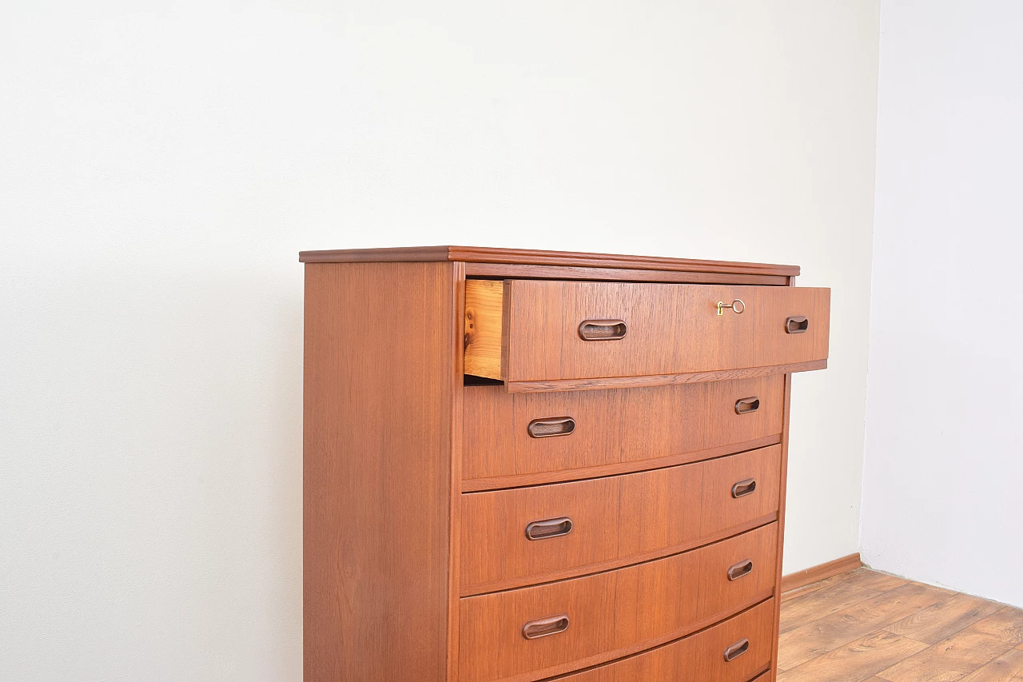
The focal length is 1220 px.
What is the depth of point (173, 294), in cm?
244.4
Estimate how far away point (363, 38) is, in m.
2.683
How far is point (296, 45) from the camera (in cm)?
257.5
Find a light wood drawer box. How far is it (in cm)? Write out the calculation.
Location: (638, 329)
Endpoints: (468, 332), (828, 325)
Size in the image = √((828 - 468)² + (332 - 325)²) = 360 px
Physical size ≈ 63.0 cm
Distance = focal length × physical size / size in the image = 1220 × 63.0 / 360 = 213.5 cm
